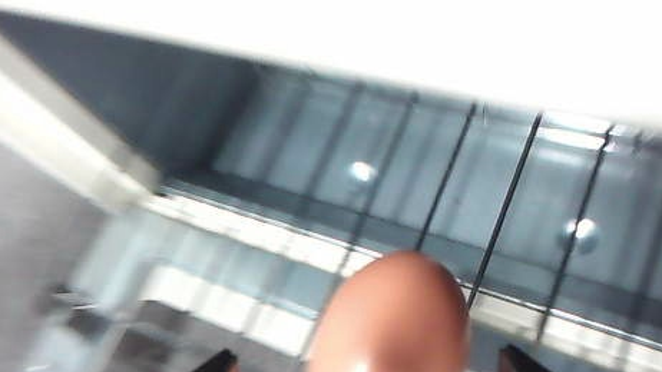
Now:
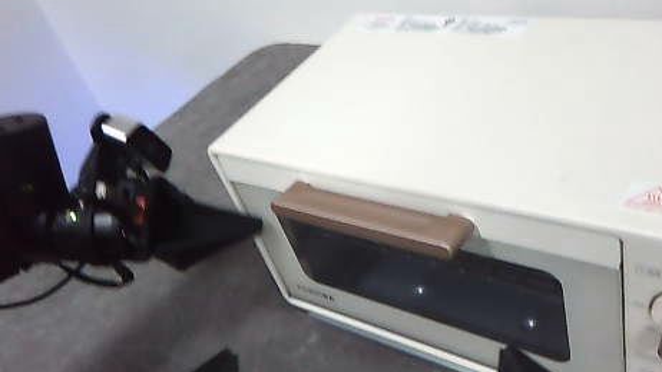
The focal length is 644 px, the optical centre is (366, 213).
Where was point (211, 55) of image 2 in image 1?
out of view
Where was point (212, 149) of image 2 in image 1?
out of view
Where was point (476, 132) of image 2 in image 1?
out of view
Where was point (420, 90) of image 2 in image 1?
out of view
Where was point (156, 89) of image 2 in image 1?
out of view
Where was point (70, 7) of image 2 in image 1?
out of view
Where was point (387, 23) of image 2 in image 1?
out of view
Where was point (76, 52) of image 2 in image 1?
out of view
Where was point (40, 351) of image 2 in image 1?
out of view
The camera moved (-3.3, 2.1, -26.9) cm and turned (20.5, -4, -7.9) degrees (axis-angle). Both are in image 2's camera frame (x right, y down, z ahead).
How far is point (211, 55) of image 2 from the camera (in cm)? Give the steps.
In image 1: out of view, so can't triangulate
Depth by eye ≈ 113.1 cm
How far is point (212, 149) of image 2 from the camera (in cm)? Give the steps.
In image 1: out of view, so can't triangulate
Depth by eye ≈ 46.9 cm
